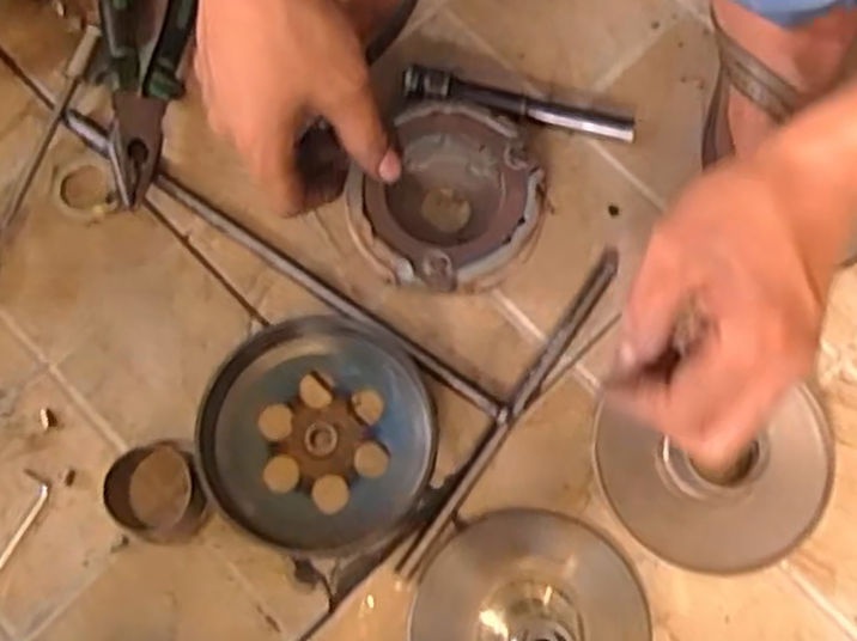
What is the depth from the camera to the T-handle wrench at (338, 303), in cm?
49.1
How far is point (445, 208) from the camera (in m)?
0.464
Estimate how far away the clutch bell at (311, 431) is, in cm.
46.0
